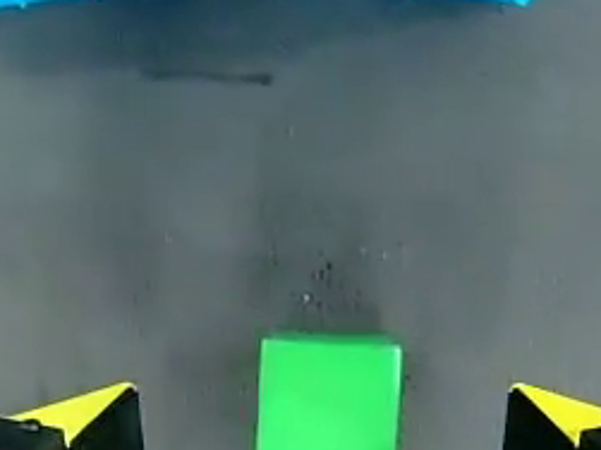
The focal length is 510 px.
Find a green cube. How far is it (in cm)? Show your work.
Location: (329, 393)
Opposite edges: (260, 404), (399, 410)
Span in pixels = √((399 − 260)² + (410 − 404)²) = 139 px
Real span ≈ 2.8 cm
Depth = focal length × real span ÷ span in pixels = 510 × 2.8 ÷ 139 = 10.3 cm
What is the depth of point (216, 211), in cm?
13.1
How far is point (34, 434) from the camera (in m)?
0.07
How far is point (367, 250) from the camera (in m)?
0.13
